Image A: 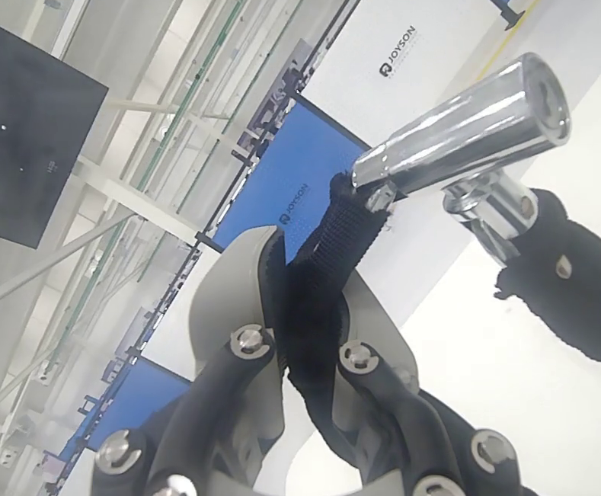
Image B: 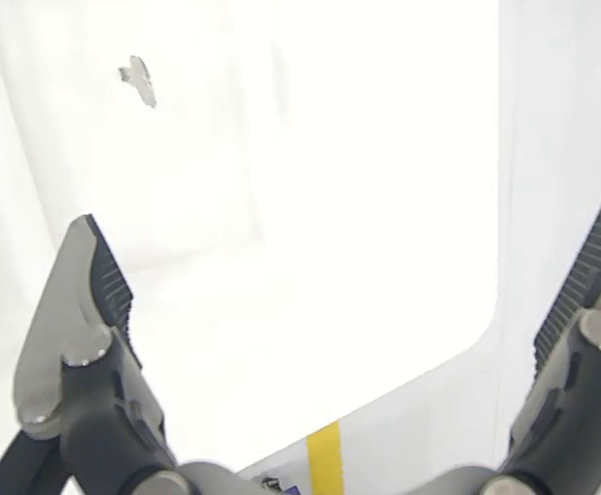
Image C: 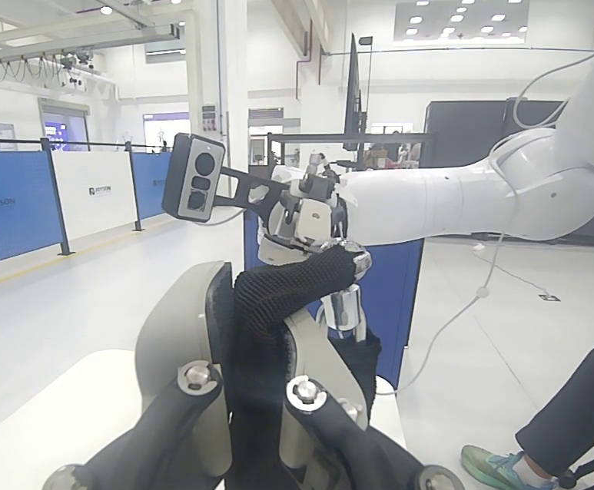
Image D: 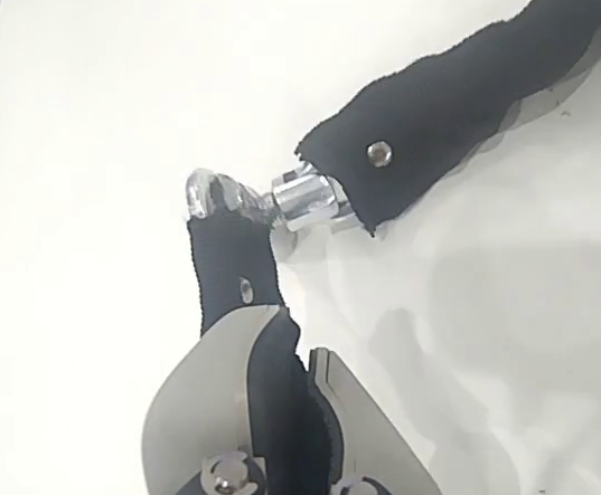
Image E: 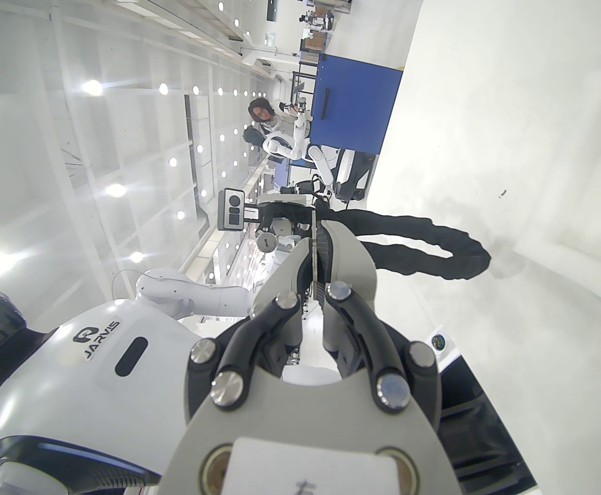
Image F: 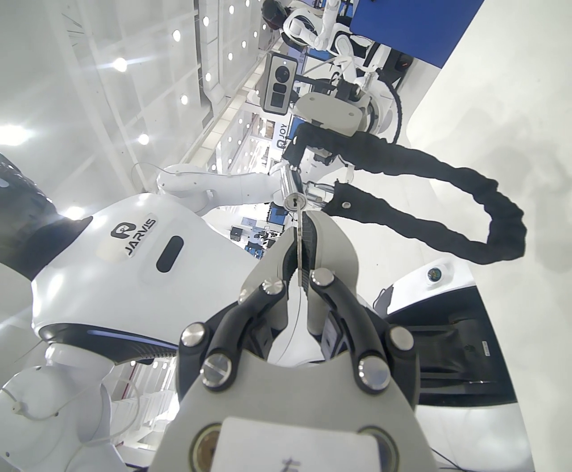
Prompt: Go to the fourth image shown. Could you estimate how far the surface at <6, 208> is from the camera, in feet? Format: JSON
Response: {"value_ft": 1.0}

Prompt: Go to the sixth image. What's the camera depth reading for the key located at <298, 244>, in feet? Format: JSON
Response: {"value_ft": 0.4}

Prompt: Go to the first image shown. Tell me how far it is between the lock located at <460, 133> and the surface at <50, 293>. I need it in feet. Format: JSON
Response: {"value_ft": 19.7}

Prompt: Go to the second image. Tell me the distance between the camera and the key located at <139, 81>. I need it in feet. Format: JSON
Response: {"value_ft": 0.9}

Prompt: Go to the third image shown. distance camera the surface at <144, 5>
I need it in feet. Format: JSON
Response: {"value_ft": 16.8}

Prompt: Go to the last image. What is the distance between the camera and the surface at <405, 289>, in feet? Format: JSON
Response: {"value_ft": 2.6}

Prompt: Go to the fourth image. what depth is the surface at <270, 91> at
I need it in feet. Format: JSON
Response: {"value_ft": 0.7}

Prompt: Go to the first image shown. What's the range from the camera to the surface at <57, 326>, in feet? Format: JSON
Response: {"value_ft": 16.3}

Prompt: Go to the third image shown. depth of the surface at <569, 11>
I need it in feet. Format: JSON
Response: {"value_ft": 19.5}

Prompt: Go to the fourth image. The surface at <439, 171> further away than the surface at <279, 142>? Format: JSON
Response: {"value": false}

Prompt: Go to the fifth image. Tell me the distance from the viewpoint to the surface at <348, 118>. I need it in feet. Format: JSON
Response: {"value_ft": 3.8}

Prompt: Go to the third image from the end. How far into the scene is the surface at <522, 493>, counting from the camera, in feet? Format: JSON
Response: {"value_ft": 0.5}

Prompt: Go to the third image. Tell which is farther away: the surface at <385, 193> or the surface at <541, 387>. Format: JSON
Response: {"value": "surface at <541, 387>"}

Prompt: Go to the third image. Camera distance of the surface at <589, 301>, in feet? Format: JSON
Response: {"value_ft": 9.3}

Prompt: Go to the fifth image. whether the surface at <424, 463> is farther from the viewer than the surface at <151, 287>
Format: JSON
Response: {"value": false}

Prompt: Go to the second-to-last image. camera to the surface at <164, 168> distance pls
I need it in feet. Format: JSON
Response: {"value_ft": 13.6}

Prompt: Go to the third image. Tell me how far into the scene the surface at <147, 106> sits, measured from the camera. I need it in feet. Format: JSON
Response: {"value_ft": 20.4}

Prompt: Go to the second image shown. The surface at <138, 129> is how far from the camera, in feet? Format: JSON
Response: {"value_ft": 0.9}

